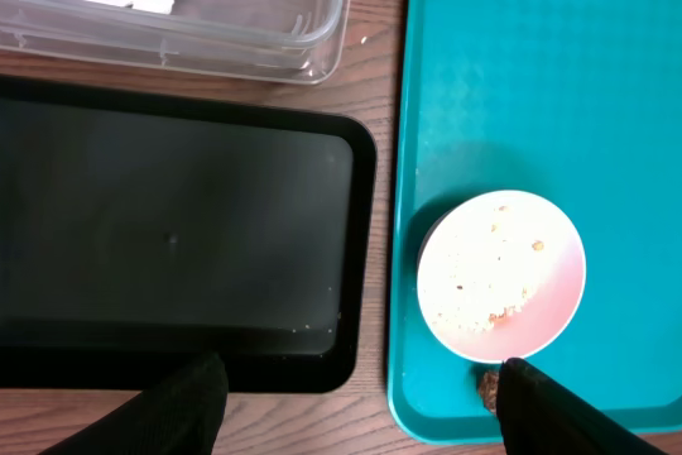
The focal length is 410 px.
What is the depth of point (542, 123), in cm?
31.4
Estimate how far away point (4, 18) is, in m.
0.251
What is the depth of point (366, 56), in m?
0.290
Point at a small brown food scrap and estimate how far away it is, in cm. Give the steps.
Pixel: (486, 384)
Endpoints: (486, 408), (488, 371)
Size in the image = sqrt((488 - 486)**2 + (408 - 371)**2) = 37 px
Real size ~ 2.8 cm
Distance = focal length * real size / size in the image = 410 * 2.8 / 37 = 31.0 cm
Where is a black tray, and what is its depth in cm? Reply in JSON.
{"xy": [169, 219], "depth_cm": 28.3}
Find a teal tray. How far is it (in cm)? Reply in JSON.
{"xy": [566, 92], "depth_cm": 31.4}
